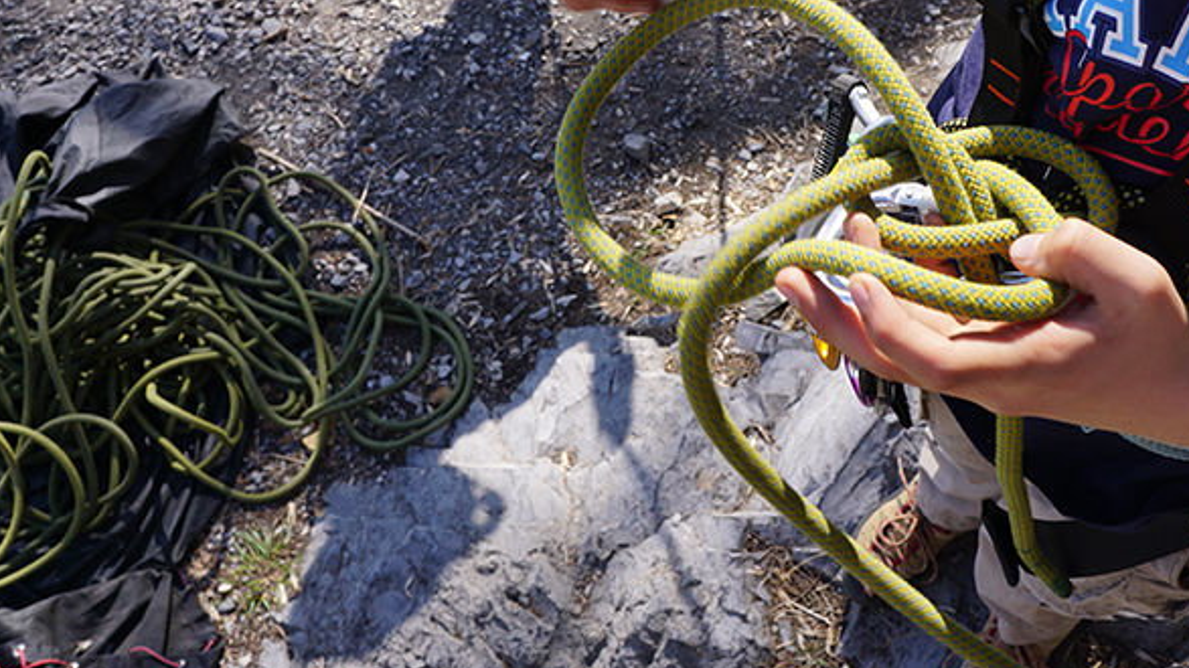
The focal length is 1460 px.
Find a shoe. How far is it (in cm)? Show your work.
Position in the image: (906, 537)
Edges: (878, 509), (934, 565)
Span in pixels = sqrt((934 - 878)**2 + (565 - 509)**2) = 79 px
Actual span ~ 7.0 cm
Distance = focal length * actual span / span in pixels = 1460 * 7.0 / 79 = 129.4 cm
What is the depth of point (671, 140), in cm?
172.8
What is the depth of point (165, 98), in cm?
164.2
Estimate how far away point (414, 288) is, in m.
1.638
